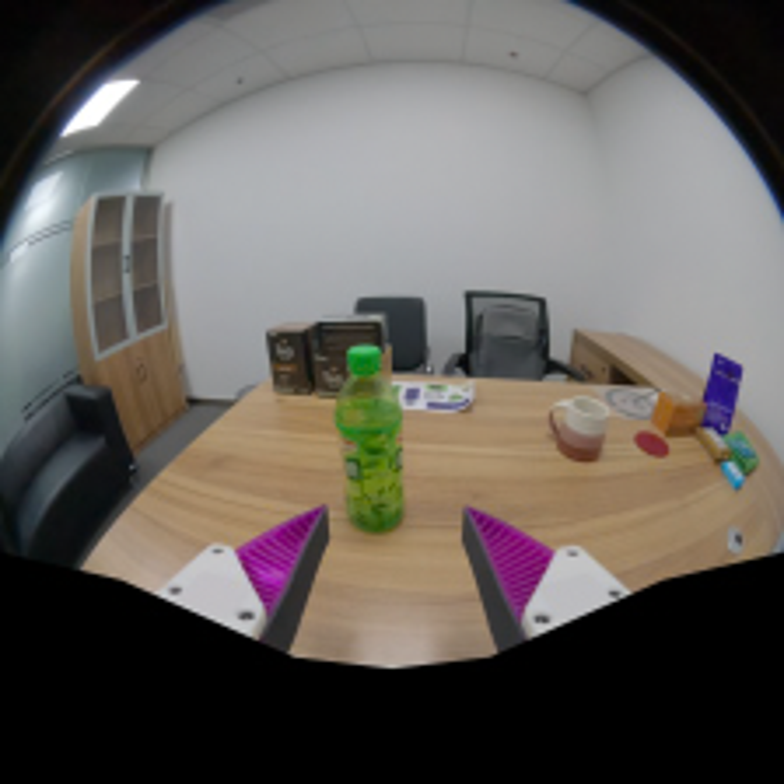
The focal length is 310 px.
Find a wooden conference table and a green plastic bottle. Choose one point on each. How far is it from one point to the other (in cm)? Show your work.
Wooden conference table: at (421, 579), depth ≈ 25.8 cm
Green plastic bottle: at (369, 446), depth ≈ 26.9 cm
Difference across the image ≈ 14.4 cm
Depth difference = 26.9 - 25.8 = 1.1 cm
Straight-line distance = √(difference across the image² + depth difference²) = √(14.4² + 1.1²) = 14.4 cm
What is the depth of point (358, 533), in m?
0.317
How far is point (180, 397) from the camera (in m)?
2.121
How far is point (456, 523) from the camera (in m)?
0.327
